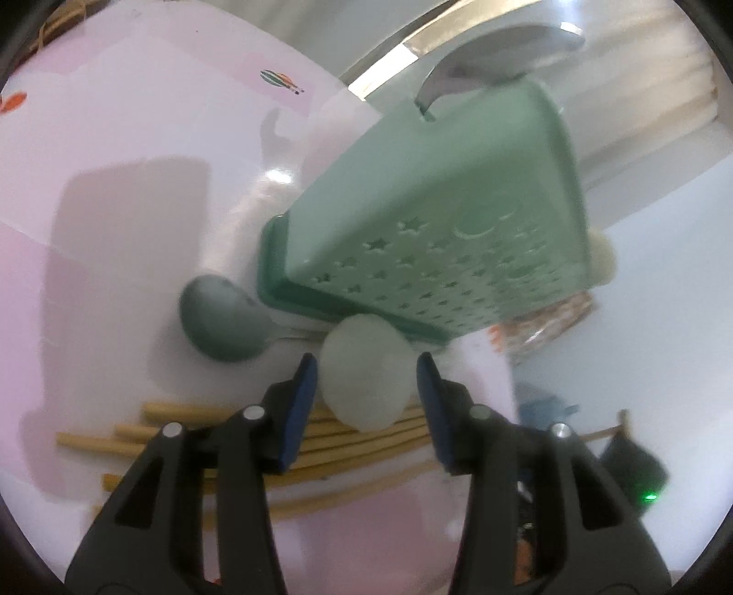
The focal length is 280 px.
Given the surface at (558,224) and the surface at (287,182), return the one closer to the camera. Answer: I'd say the surface at (558,224).
Compare the surface at (359,408) with the surface at (400,420): which one is closer to the camera? Answer: The surface at (359,408), by the look of it.
How far does the camera sit from the surface at (186,212)? Answer: About 4.0 in.
Measure how far the surface at (186,212) and the surface at (287,182) are from each other. Answer: Straight line: 2.8 in.
depth from camera for the surface at (307,381) Answer: Roughly 3.7 in.
How distant is the surface at (307,381) from the surface at (558,224)? Answer: Just about 4.2 in.
